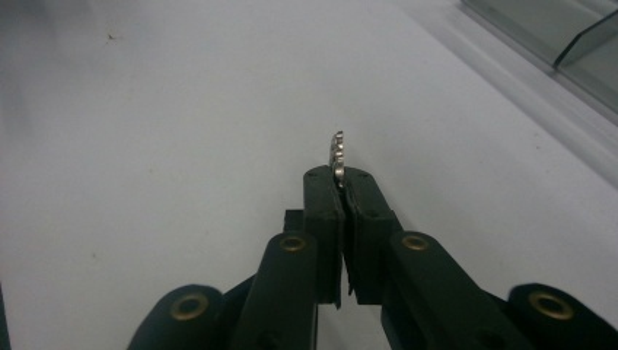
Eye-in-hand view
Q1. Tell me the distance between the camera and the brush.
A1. This photo doesn't show any brush.

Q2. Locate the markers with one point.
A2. I can't find the markers in this picture.

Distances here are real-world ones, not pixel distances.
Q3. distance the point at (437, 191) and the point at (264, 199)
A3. 2.9 in or so.

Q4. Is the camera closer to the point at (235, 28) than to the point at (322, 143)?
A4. No

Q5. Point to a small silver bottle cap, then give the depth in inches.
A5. (337, 153), 4.2 in

